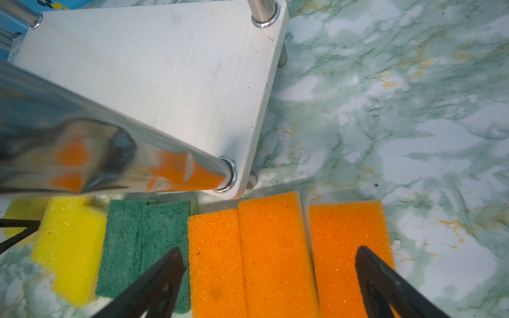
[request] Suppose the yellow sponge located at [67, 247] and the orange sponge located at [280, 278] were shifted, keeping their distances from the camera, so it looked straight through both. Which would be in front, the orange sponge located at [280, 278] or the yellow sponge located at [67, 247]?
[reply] the orange sponge
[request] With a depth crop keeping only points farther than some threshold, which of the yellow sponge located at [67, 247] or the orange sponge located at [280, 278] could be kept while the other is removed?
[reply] the yellow sponge
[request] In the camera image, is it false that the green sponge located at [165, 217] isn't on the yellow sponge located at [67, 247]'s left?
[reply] no
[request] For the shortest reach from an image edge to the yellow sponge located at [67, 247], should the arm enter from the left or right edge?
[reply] left
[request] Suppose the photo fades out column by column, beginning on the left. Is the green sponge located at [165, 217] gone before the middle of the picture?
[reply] yes
